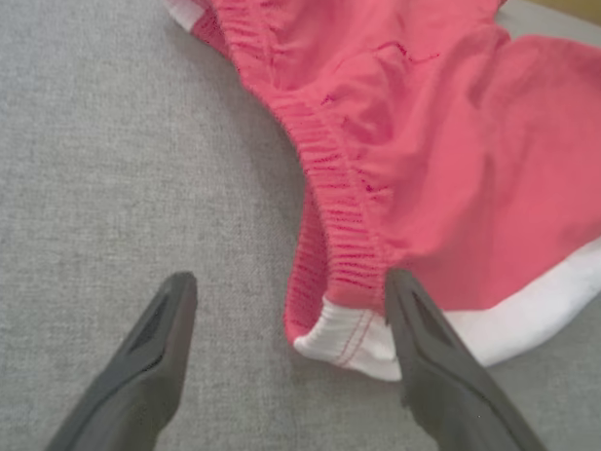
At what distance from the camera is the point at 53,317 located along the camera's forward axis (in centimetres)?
12.8

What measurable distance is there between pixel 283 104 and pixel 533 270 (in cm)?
11.8

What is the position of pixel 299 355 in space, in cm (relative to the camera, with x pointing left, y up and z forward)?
(0.0, -4.0, 14.7)

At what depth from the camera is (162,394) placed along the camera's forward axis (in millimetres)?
79

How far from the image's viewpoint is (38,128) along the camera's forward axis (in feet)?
0.526

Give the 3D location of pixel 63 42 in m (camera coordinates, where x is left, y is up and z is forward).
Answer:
(0.095, 0.074, 0.190)

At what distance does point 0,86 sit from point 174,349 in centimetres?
13.7

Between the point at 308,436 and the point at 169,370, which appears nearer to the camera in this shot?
the point at 169,370

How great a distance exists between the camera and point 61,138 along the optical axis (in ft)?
0.528

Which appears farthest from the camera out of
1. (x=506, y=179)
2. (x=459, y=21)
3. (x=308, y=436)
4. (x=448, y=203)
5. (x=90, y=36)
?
(x=459, y=21)

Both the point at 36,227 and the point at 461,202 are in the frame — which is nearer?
the point at 36,227

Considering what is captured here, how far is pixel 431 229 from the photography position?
15.5 centimetres

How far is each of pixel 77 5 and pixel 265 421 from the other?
19.2cm

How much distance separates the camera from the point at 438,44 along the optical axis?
0.265 meters

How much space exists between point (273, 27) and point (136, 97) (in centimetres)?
6.0

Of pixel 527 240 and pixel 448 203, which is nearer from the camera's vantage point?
pixel 448 203

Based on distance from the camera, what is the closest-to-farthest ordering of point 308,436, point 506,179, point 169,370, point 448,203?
point 169,370, point 308,436, point 448,203, point 506,179

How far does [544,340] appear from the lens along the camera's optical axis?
0.576 ft

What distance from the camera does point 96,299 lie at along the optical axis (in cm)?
13.4

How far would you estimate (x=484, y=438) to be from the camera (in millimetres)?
67

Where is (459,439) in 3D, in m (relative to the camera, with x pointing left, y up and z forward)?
(-0.024, -0.033, 0.071)

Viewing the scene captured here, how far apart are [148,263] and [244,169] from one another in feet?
0.178
